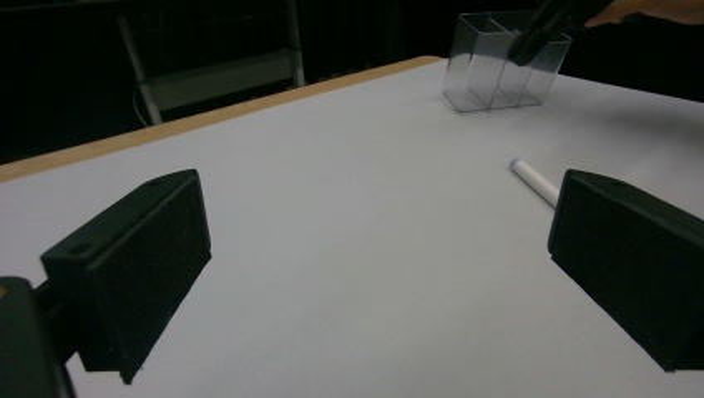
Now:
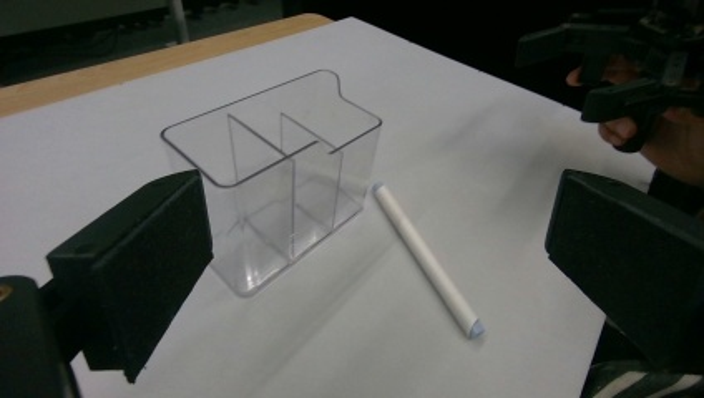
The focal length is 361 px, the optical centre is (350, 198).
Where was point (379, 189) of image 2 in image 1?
[517, 163]
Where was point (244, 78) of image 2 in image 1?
[381, 97]
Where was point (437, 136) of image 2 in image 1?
[564, 131]
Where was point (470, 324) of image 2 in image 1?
hidden
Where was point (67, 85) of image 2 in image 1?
[248, 108]
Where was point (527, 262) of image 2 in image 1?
hidden
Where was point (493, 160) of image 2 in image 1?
[629, 148]
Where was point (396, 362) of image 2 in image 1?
[554, 283]
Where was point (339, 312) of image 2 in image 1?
[493, 246]
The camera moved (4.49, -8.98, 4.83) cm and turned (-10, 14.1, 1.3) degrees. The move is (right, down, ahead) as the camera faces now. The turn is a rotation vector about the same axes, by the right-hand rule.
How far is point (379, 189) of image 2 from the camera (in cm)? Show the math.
In image 1: (517, 163)
Lens distortion: small
Without the rotation = (517, 163) rotated by (10, -14.1, -1.3) degrees = (420, 100)
Parallax in y = 100 − 189 = -89 px
Pixels from centre = 100 − 198 = -98 px
Depth = (focal length × move down − pixels from centre × move ahead) ÷ parallax = (361 × (-8.98) − (-98) × 4.83) ÷ (-89) = (-3241.78 − (-473.34)) ÷ (-89) = -2768.44 ÷ (-89) = 31.1 cm
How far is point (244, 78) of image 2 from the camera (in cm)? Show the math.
In image 1: (381, 97)
Lens distortion: small
Without the rotation = (381, 97) rotated by (10, -14.1, -1.3) degrees = (287, 23)
Parallax in y = 23 − 78 = -55 px
Pixels from centre = 23 − 198 = -175 px
Depth = (focal length × move down − pixels from centre × move ahead) ÷ parallax = (361 × (-8.98) − (-175) × 4.83) ÷ (-55) = (-3241.78 − (-845.25)) ÷ (-55) = -2396.53 ÷ (-55) = 43.6 cm
